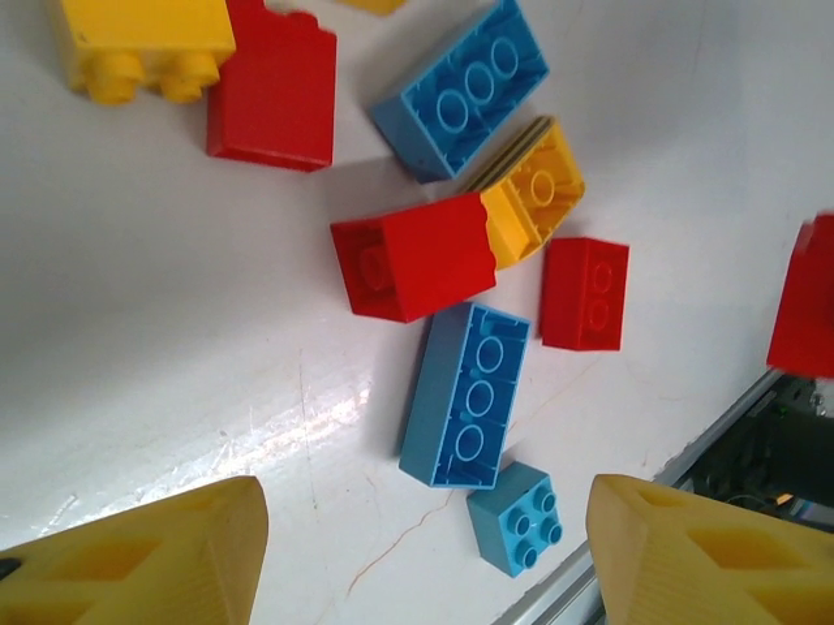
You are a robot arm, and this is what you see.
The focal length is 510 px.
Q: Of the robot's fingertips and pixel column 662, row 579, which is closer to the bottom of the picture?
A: pixel column 662, row 579
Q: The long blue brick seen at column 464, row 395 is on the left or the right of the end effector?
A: right
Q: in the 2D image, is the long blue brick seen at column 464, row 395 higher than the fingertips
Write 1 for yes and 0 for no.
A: 1
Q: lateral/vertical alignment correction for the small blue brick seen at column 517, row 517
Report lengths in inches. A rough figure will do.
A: right: 1; down: 3
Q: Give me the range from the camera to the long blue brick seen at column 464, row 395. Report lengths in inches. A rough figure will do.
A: 7
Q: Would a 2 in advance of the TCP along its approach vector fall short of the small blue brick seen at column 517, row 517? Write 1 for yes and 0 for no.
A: 1
